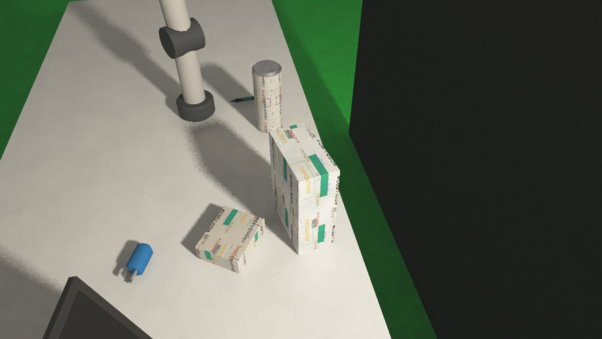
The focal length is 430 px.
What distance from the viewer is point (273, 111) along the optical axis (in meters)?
0.803

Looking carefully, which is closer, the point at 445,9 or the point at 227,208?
the point at 227,208

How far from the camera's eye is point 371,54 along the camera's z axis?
1437 mm

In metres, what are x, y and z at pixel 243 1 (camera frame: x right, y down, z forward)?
(-0.170, -0.495, 1.270)

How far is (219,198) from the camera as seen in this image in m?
0.719

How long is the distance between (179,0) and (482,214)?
0.717 meters

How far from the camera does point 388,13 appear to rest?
4.098ft

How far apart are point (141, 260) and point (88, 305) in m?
0.228

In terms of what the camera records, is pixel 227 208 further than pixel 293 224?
Yes

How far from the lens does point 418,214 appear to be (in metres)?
1.234

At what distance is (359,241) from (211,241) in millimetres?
905

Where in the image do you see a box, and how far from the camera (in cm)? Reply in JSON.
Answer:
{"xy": [304, 186], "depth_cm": 53.8}

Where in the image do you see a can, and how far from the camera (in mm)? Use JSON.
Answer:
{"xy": [268, 95], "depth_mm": 774}

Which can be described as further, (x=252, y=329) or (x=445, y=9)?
(x=445, y=9)

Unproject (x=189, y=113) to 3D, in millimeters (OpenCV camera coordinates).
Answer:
(-218, -110, 845)

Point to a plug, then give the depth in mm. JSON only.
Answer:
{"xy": [138, 261], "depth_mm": 601}

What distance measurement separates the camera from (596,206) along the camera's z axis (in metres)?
0.606

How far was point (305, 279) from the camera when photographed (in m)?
0.611

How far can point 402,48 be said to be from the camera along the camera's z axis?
1189 millimetres

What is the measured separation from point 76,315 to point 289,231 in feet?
1.096
